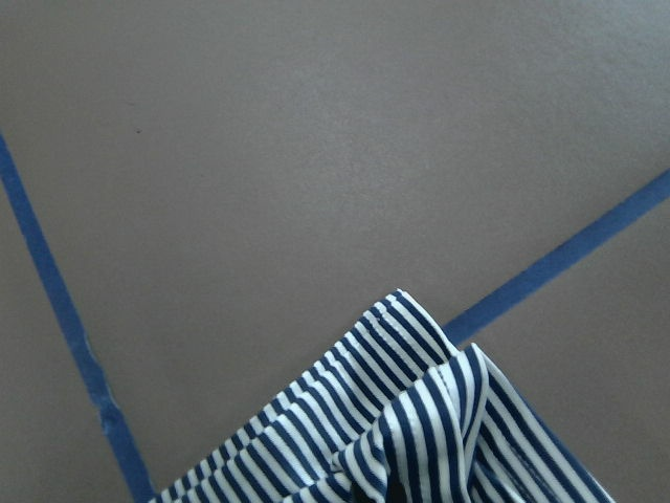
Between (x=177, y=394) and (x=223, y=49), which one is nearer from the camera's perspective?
(x=177, y=394)

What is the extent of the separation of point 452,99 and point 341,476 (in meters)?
0.186

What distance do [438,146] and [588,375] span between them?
123 mm

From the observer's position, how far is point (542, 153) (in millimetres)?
231

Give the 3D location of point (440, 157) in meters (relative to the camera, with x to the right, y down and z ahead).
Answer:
(0.051, -0.045, 0.238)

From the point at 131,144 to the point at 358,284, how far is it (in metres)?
0.152

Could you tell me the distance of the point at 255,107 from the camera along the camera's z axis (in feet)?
0.872

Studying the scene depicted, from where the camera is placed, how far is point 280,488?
0.588 ft

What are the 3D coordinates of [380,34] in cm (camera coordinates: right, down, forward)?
(2.5, -12.2, 27.3)

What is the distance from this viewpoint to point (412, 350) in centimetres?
19.4

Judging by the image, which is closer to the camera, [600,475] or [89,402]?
[600,475]

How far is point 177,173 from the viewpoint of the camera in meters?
0.256

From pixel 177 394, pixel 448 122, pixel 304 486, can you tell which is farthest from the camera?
pixel 448 122

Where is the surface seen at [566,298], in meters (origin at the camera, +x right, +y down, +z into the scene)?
(0.097, 0.020, 0.204)

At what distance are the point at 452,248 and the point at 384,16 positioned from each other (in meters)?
0.148

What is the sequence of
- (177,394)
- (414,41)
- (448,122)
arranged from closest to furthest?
(177,394), (448,122), (414,41)

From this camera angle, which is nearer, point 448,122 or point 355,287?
point 355,287

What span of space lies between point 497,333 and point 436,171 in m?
0.083

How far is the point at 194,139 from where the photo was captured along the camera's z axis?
26.3cm

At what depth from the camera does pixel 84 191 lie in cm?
26.0

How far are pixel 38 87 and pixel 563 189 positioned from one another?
30.4cm

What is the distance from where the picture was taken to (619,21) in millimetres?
254

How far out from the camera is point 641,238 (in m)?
0.209
